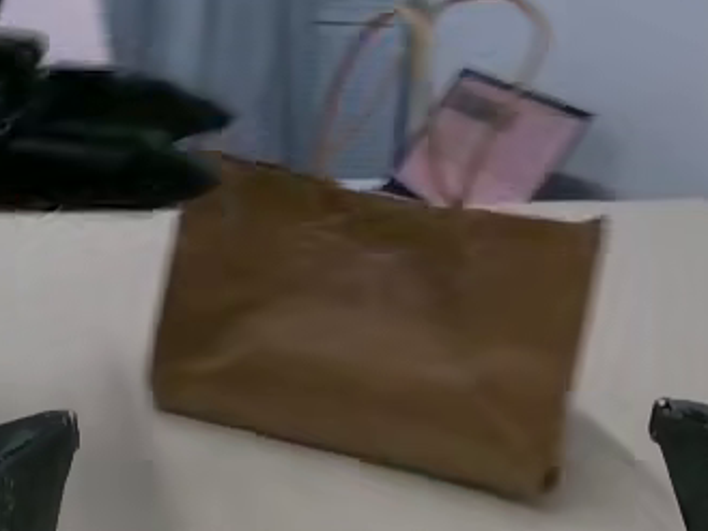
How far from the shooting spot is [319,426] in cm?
39.8

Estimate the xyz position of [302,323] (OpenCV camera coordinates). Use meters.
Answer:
(-0.024, 0.028, 0.399)

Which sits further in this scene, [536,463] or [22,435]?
[536,463]

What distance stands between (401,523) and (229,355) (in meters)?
0.117

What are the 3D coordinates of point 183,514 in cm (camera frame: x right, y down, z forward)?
(-7.2, 10.6, 34.7)

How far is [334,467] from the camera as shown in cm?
39.1

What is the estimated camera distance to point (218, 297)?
1.343ft

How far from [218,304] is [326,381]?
2.59 inches

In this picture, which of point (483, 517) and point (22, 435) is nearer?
point (22, 435)

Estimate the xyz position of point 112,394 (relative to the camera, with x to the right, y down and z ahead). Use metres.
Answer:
(-0.127, 0.068, 0.433)

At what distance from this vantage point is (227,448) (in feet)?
1.298

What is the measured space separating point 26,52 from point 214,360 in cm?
16.9

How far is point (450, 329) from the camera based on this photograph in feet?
1.247

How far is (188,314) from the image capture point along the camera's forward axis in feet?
1.355

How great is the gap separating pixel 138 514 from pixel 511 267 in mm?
192

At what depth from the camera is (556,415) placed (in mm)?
373

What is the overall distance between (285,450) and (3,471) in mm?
330

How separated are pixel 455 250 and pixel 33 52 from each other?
0.191m

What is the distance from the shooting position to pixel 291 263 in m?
0.402

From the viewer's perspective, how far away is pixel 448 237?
1.256ft
